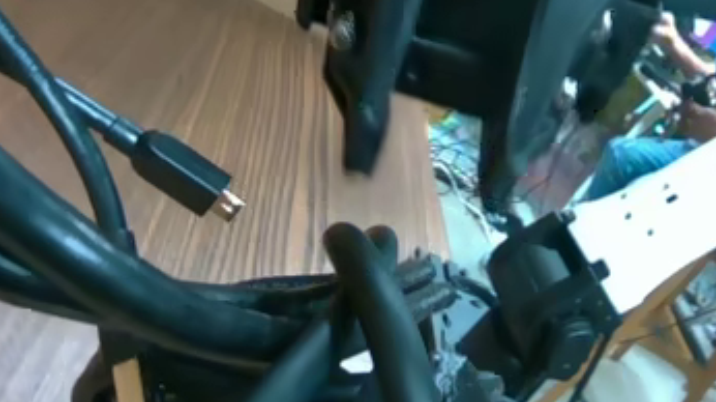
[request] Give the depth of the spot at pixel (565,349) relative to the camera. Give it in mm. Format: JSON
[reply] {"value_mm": 418}
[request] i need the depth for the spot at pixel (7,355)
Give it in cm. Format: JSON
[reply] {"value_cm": 37.3}
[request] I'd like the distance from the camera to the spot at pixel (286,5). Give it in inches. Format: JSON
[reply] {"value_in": 34.6}
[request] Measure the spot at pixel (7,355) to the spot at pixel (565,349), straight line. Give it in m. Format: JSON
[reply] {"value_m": 0.315}
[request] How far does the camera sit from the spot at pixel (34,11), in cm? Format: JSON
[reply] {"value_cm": 59.9}
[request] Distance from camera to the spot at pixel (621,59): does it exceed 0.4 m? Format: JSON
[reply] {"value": false}
